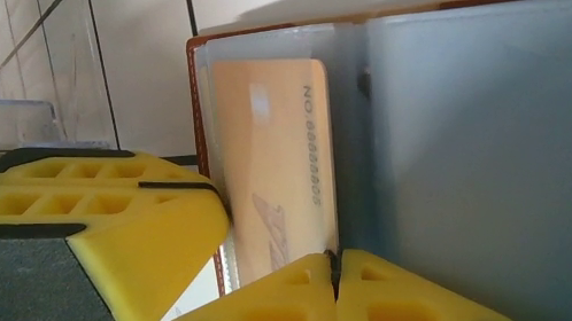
What two moves in the plane at right angles to the fingers would put the TCP in line with the thin tan card at column 272, row 108, in cm? Tell me briefly. Roughly 1.5 centimetres left and 2.6 centimetres up.
Going 4 centimetres along the direction the fingers point: short of the thin tan card at column 272, row 108 still? nope
